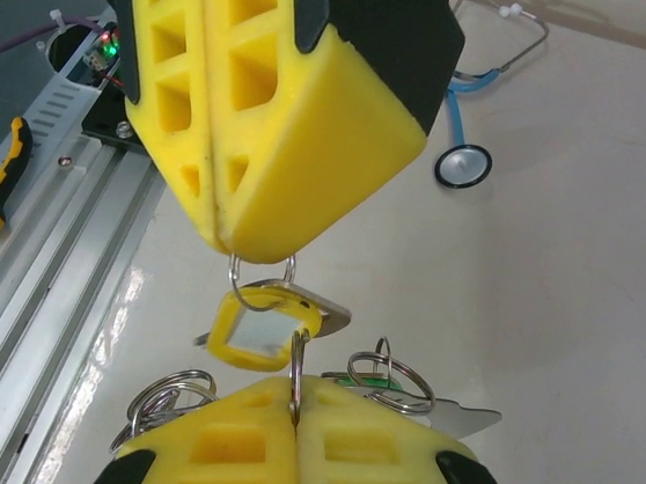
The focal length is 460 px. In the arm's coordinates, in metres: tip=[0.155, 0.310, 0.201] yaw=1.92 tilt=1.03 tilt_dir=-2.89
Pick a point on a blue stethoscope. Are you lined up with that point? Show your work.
Blue stethoscope: pixel (465, 163)
Going straight down, the gripper lands at: (235, 473)
Error right in the picture: about 0.175 m
Error up in the picture: about 0.234 m
Picture right, in the arm's axes = (cos(yaw), sin(yaw)) = (cos(1.92), sin(1.92)) = (-0.342, 0.940)
Picture up, in the arm's axes = (-sin(yaw), cos(yaw)) = (-0.940, -0.342)
Move = error right * picture right + error up * picture up = 0.175 * (-0.342, 0.940) + 0.234 * (-0.940, -0.342) = (-0.280, 0.084) m
New position = tip + move = (0.155, 0.310) + (-0.280, 0.084) = (-0.125, 0.394) m
Distance to move = sqrt((-0.280)^2 + 0.084^2) = 0.292 m
Lined up (within 0.02 m)? 0.292 >= 0.02, so no
